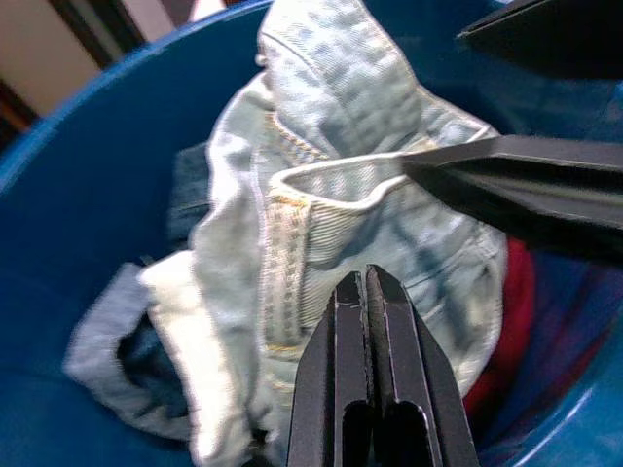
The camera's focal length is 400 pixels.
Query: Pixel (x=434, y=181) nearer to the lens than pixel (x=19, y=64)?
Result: yep
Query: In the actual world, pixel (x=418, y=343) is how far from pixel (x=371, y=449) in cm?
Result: approximately 2.1 cm
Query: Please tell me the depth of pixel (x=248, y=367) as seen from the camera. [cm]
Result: approximately 18.4 cm
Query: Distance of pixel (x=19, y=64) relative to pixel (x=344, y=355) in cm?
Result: approximately 113.2 cm
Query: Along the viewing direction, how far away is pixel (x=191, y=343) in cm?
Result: approximately 18.0 cm
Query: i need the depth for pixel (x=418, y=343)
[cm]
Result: approximately 7.8 cm
